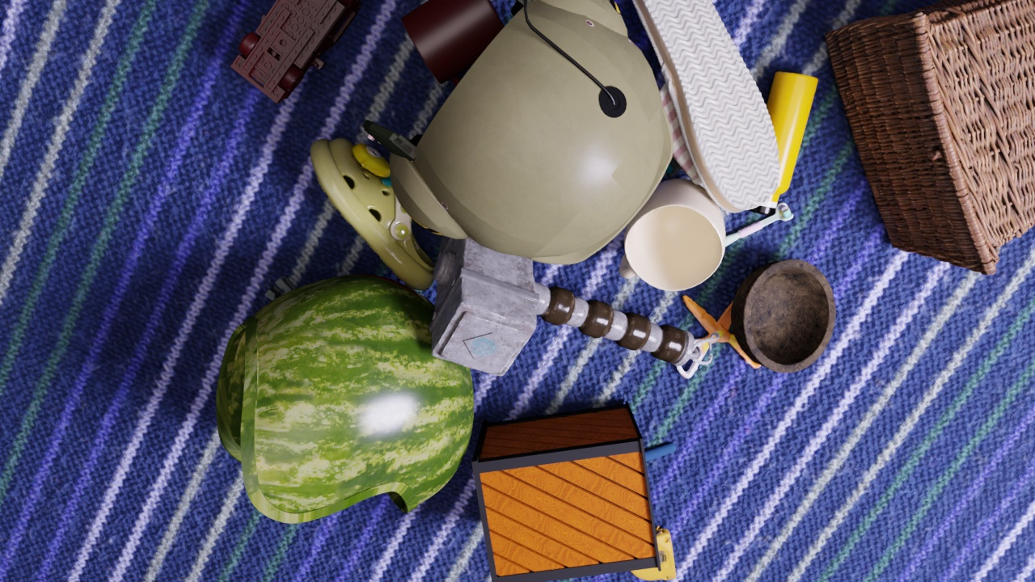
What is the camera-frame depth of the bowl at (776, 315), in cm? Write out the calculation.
Edge pixels: (782, 260), (782, 372)
True size parallel to the image plane ≈ 12.2 cm
Apparent size = 372 - 260 = 112 px
Focal length ≈ 740 px
Distance from the camera = focal length × true size / apparent size = 740 × 12.2 / 112 = 80.6 cm
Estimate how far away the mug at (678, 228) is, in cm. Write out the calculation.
Edge pixels: (672, 179), (672, 291)
True size parallel to the image plane ≈ 11.7 cm
Apparent size = 291 - 179 = 112 px
Distance from the camera = focal length × true size / apparent size = 740 × 11.7 / 112 = 77.3 cm
